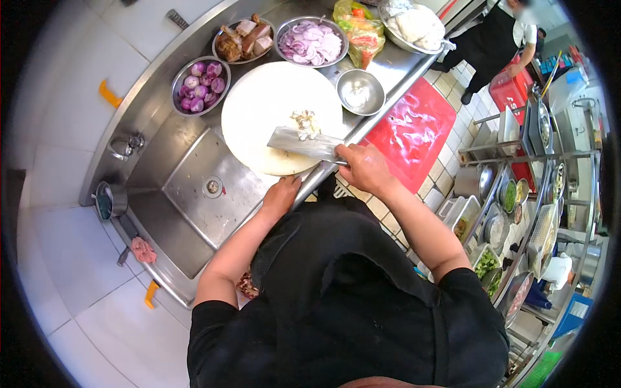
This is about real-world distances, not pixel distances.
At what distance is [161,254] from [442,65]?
2.741m

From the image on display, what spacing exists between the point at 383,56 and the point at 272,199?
717 mm

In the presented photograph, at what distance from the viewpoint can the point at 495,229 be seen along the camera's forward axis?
909 mm

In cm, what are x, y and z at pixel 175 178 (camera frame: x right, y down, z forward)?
(-76.4, -2.9, 93.8)

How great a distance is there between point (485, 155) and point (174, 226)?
2.560 meters

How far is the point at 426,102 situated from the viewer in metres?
0.962

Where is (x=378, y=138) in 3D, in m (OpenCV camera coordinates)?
(0.338, -0.226, 0.953)

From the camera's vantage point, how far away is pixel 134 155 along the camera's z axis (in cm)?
56.7

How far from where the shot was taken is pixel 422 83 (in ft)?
3.177

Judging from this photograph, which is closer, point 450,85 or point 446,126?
point 446,126

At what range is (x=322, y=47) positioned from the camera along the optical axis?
549mm

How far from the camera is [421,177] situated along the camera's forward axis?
3.134 ft

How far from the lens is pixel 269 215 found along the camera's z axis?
1.669ft

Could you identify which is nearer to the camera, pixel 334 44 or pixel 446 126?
pixel 334 44

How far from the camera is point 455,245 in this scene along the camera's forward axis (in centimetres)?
31.0

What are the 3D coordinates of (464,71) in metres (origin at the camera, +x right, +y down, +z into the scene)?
(1.861, -1.362, 1.580)

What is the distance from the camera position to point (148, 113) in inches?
21.98

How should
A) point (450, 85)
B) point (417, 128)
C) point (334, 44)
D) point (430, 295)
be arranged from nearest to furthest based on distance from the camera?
point (430, 295) → point (334, 44) → point (417, 128) → point (450, 85)

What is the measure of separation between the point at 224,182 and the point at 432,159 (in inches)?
44.75

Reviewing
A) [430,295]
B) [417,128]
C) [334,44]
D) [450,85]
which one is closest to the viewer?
[430,295]

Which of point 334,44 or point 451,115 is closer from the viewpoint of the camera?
point 334,44

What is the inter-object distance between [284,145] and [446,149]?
1.792 m

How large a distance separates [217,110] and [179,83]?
0.652ft
